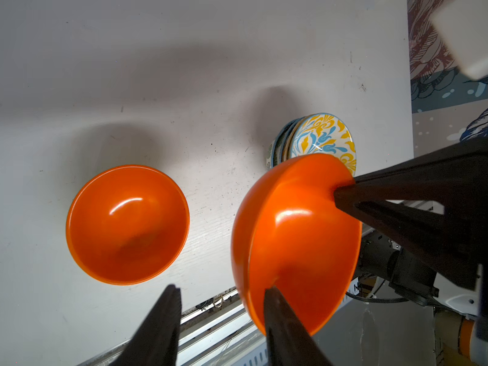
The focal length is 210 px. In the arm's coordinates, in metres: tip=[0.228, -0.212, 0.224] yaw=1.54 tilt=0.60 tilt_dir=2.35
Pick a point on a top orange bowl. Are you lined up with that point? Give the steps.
Top orange bowl: at (127, 225)
Spot straight below the gripper: (166, 218)
Error right in the picture: about -0.042 m
Error up in the picture: about -0.008 m
Picture right, in the arm's axes = (cos(yaw), sin(yaw)) = (cos(1.54), sin(1.54)) = (0.031, 1.000)
Picture up, in the arm's axes = (-sin(yaw), cos(yaw)) = (-1.000, 0.031)
Move = error right * picture right + error up * picture up = -0.042 * (0.031, 1.000) + (-0.008) * (-1.000, 0.031) = (0.007, -0.042) m
New position = tip + move = (0.228, -0.212) + (0.007, -0.042) = (0.235, -0.254) m
Length of the move = sqrt(0.007^2 + (-0.042)^2) = 0.043 m
Lined up (within 0.02 m)? 0.043 >= 0.02, so no
